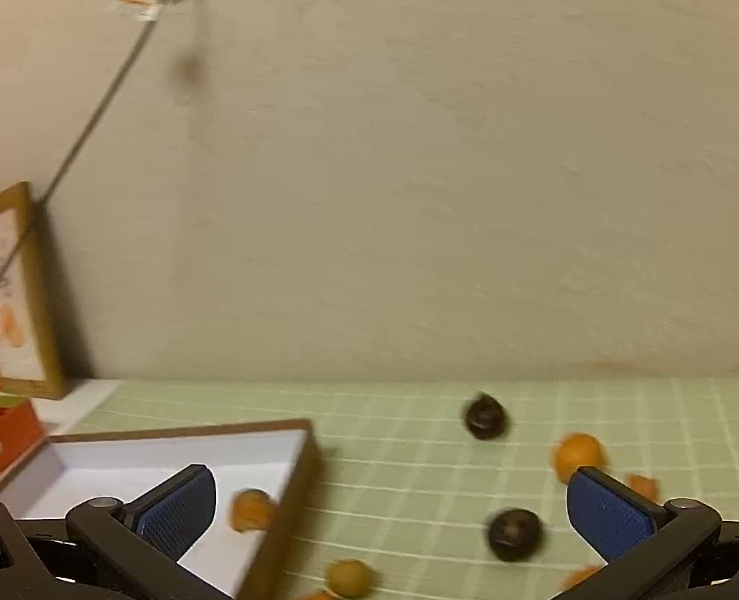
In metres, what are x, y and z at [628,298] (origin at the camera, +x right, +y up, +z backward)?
(0.252, 0.004, -0.484)

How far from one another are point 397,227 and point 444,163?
3.26 inches

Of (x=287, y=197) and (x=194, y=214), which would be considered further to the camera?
(x=194, y=214)

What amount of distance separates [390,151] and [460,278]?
0.147 meters

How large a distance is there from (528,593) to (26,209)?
82.1 cm

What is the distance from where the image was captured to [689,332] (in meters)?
0.468

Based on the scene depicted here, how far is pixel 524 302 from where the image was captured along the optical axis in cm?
52.7

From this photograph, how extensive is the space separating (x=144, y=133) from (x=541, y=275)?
50.8 centimetres

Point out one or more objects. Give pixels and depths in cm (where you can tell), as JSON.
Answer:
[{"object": "tray", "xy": [299, 477], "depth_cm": 39.9}, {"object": "cable", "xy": [107, 97]}, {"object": "dark round fruit", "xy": [513, 535], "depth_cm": 30.5}]

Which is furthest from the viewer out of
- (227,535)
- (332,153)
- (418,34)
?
(332,153)

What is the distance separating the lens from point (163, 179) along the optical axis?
0.637m

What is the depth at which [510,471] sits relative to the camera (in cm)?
39.9

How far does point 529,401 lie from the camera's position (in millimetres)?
490

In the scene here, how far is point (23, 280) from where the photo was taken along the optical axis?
73.0cm

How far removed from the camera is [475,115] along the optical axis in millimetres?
483

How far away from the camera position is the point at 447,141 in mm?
501

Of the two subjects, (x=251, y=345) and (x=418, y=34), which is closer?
(x=418, y=34)

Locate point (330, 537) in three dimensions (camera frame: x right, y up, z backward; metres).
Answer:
(-0.030, -0.174, -0.367)
